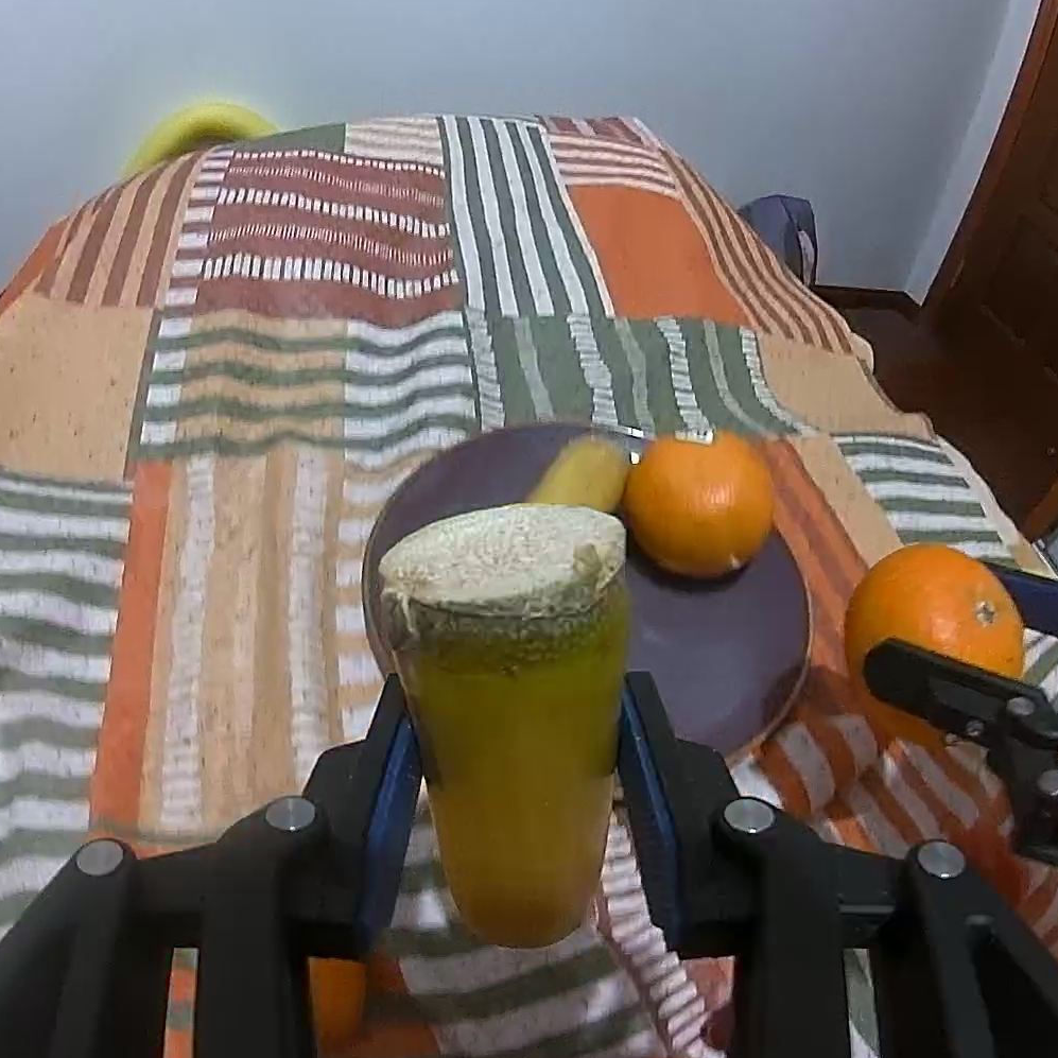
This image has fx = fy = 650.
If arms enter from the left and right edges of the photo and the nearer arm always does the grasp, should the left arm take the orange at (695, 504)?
no
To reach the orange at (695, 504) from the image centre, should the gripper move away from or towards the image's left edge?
away from
